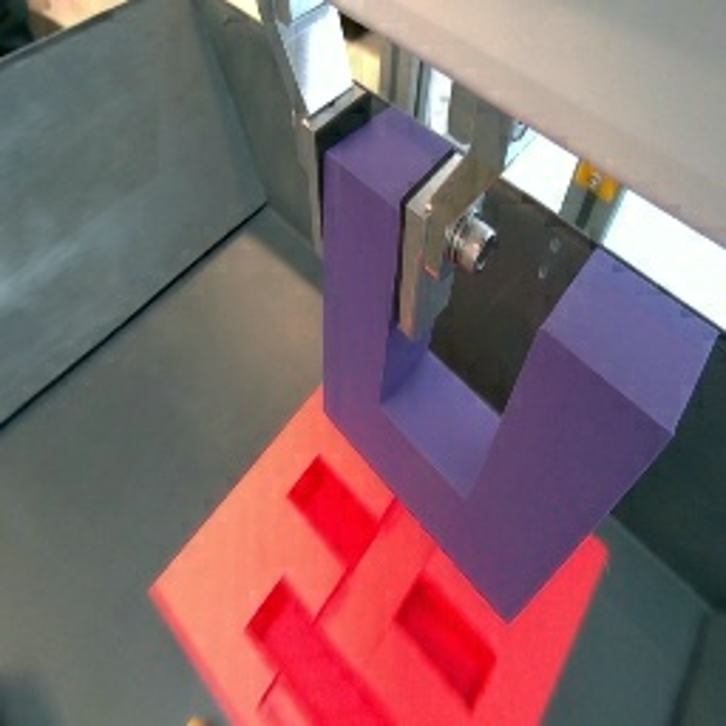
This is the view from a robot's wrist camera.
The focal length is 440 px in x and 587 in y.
Where along the depth axis is pixel (642, 353), counting from the camera? Measure in centimetres.
10.1 cm
Tell me the distance from the viewpoint to pixel (26, 316). Measure in centimetres.
41.9 cm
i need the depth for pixel (554, 472)
Measure in centimetres.
11.9 cm
If I'm looking through this camera, how far away is pixel (171, 259)? Measure in centimetres.
49.1 cm
need distance pixel (72, 307) to pixel (265, 239)
Measure in centimetres.
20.8 cm
How much is the distance from pixel (129, 338) to pixel (642, 353)? Measure in centimetres.
46.9 cm
